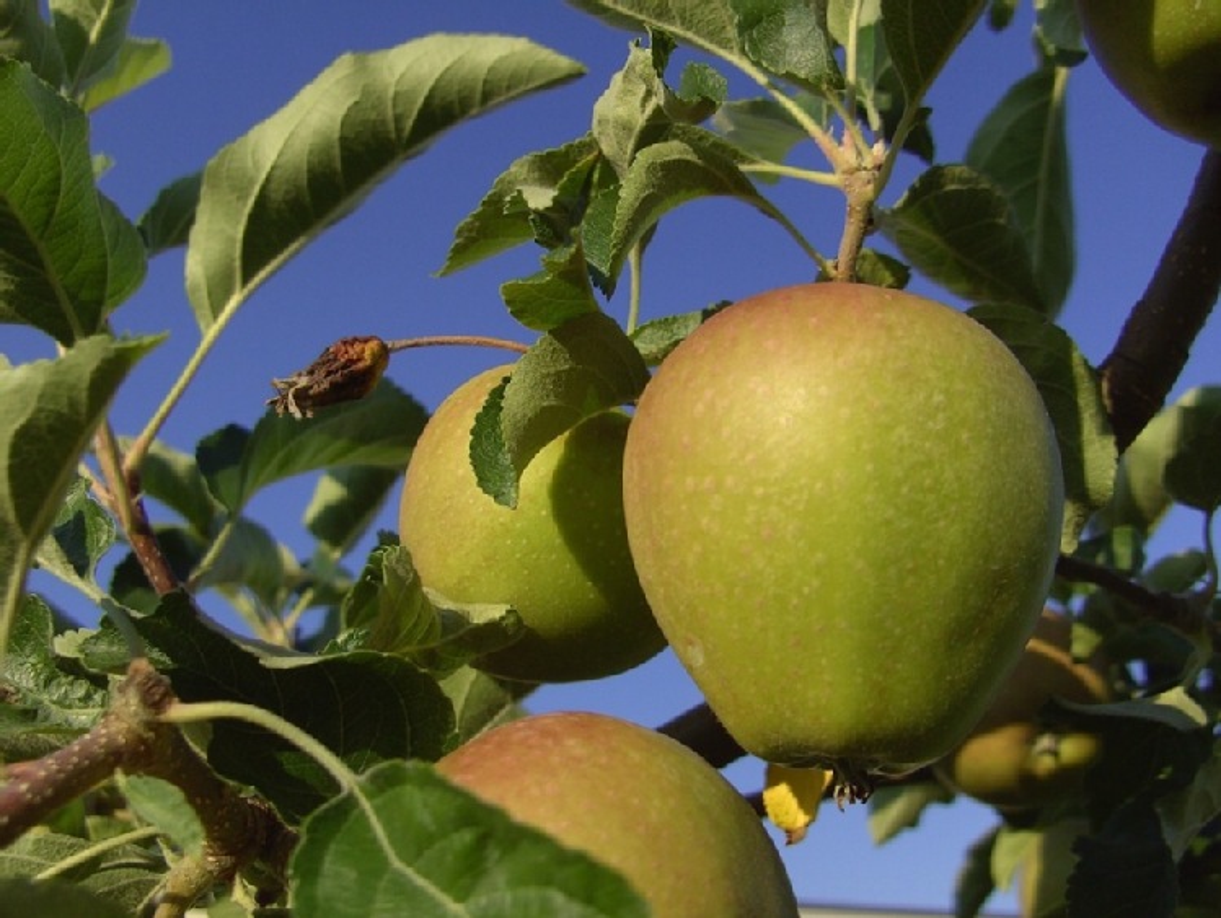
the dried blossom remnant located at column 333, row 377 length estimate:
2 centimeters.
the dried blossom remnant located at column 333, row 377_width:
1 centimeter.
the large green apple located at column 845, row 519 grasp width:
7 centimeters.
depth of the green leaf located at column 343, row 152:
40 centimeters.
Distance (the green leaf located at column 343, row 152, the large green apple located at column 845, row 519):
14 centimeters.
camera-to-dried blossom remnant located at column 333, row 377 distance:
38 centimeters.
